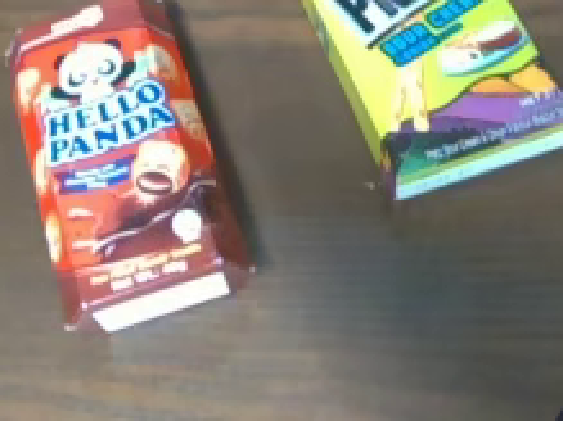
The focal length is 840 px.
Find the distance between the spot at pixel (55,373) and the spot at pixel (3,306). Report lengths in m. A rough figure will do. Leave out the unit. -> 0.04
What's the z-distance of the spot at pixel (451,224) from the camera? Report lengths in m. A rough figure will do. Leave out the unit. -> 0.37
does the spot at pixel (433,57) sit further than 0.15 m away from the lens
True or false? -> True.
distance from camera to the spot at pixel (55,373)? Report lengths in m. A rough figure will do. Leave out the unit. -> 0.35
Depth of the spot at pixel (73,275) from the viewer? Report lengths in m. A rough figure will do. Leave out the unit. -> 0.32
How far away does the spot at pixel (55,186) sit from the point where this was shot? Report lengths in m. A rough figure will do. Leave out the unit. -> 0.34
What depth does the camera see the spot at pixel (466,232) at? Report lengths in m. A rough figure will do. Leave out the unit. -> 0.37
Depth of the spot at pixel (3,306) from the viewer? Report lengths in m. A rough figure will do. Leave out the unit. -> 0.36
